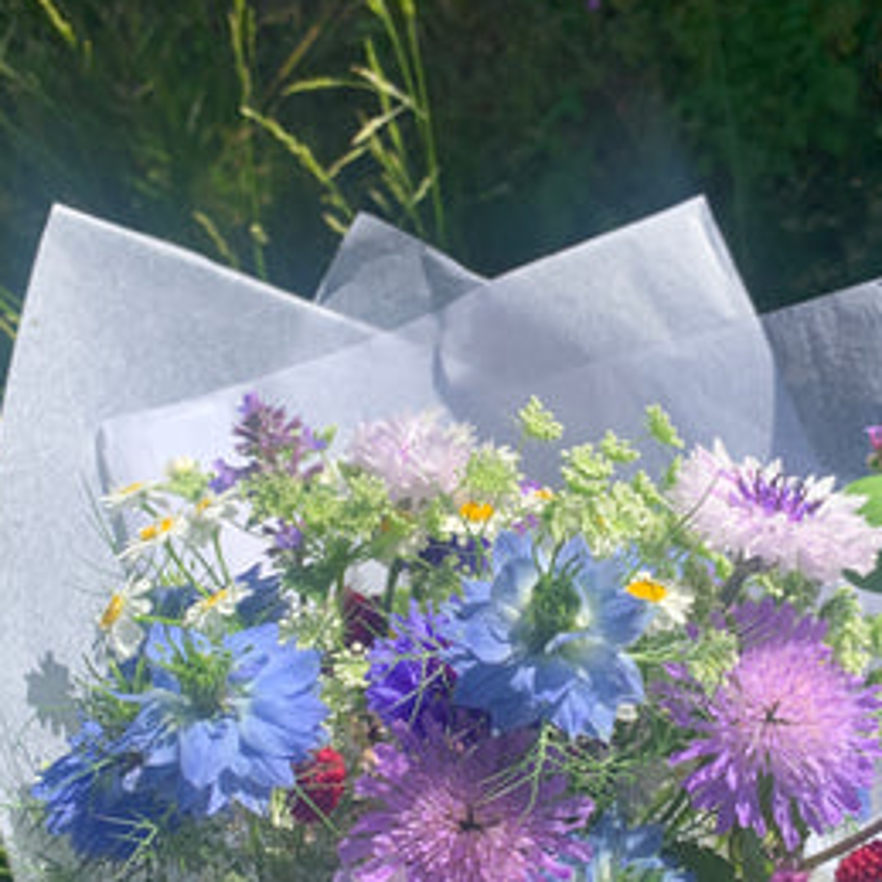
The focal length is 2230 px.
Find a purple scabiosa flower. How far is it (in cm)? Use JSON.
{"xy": [781, 733], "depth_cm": 48.8}
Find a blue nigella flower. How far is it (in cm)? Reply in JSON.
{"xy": [546, 638], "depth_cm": 47.4}
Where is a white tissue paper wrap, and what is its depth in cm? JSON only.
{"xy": [454, 355], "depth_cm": 63.1}
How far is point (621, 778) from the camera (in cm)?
51.9
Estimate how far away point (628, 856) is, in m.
0.498
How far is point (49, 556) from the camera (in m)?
0.605
